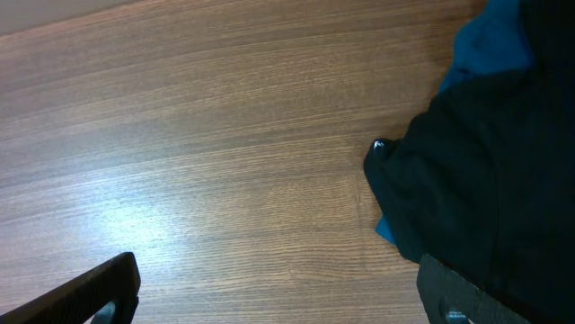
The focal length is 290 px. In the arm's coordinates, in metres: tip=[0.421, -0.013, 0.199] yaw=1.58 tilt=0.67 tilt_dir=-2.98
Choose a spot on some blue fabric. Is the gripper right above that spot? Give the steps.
Blue fabric: at (491, 49)
Going straight down, the gripper lands at: (310, 242)
Gap right in the picture ≈ 0.182 m
Gap up in the picture ≈ 0.185 m
Picture right, in the arm's axes = (cos(yaw), sin(yaw)) = (cos(1.58), sin(1.58)) = (-0.009, 1.000)
Picture up, in the arm's axes = (-sin(yaw), cos(yaw)) = (-1.000, -0.009)
Move = gap right × picture right + gap up × picture up = 0.182 × (-0.009, 1.000) + 0.185 × (-1.000, -0.009) = (-0.187, 0.180) m
Target = tip + move = (0.421, -0.013) + (-0.187, 0.180) = (0.234, 0.167) m
Distance to move = √((-0.187)² + 0.180²) = 0.260 m
Lined up (within 0.02 m)? 0.260 ≥ 0.02, so no
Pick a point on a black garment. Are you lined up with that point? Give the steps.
Black garment: at (472, 180)
Going straight down, the gripper lands at: (310, 242)
Gap right in the picture ≈ 0.150 m
Gap up in the picture ≈ 0.058 m
Picture right, in the arm's axes = (cos(yaw), sin(yaw)) = (cos(1.58), sin(1.58)) = (-0.009, 1.000)
Picture up, in the arm's axes = (-sin(yaw), cos(yaw)) = (-1.000, -0.009)
Move = gap right × picture right + gap up × picture up = 0.150 × (-0.009, 1.000) + 0.058 × (-1.000, -0.009) = (-0.059, 0.149) m
Target = tip + move = (0.421, -0.013) + (-0.059, 0.149) = (0.362, 0.136) m
Distance to move = √((-0.059)² + 0.149²) = 0.160 m
Lined up (within 0.02 m)? 0.160 ≥ 0.02, so no
